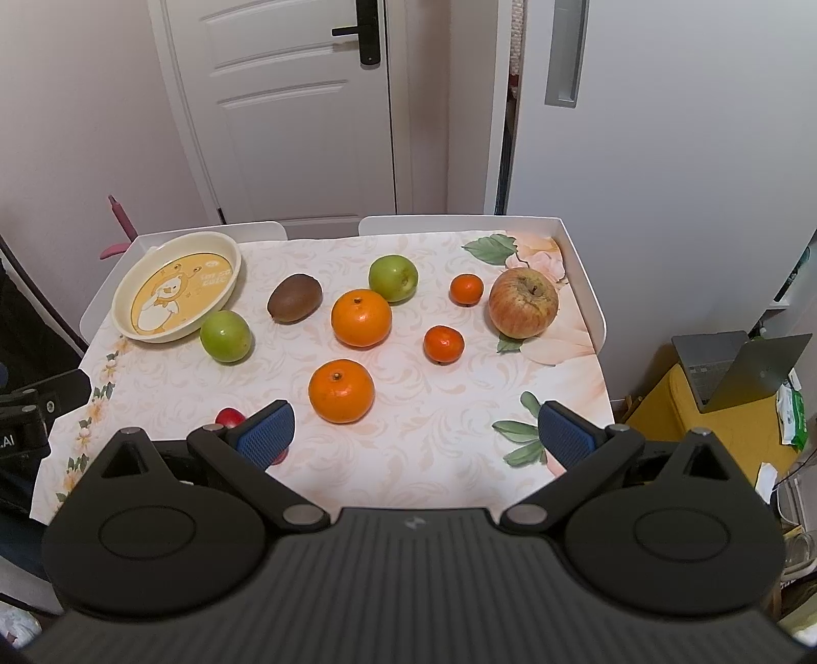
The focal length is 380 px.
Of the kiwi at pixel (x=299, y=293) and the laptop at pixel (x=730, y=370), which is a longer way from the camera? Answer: the laptop
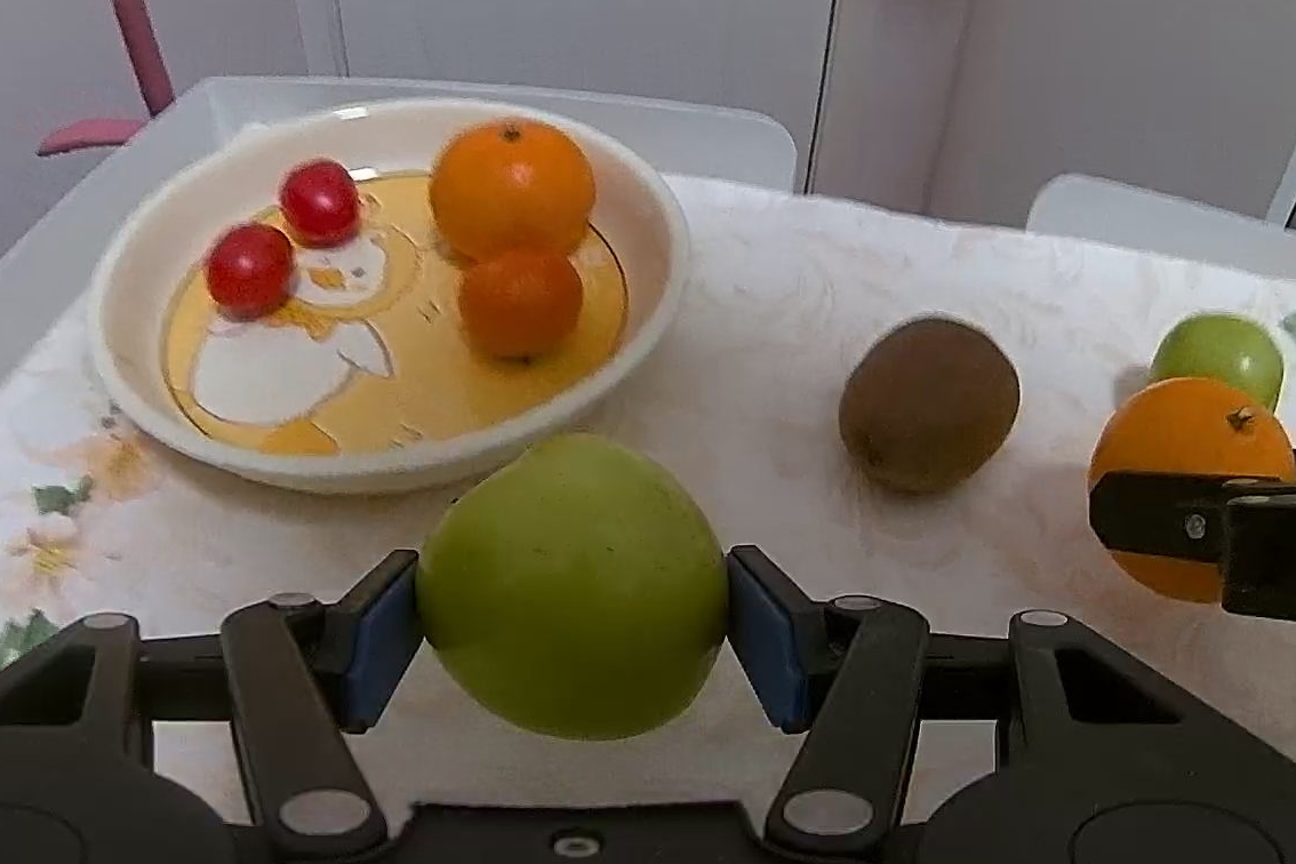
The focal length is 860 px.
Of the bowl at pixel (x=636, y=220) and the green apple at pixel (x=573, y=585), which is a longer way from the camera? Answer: the bowl
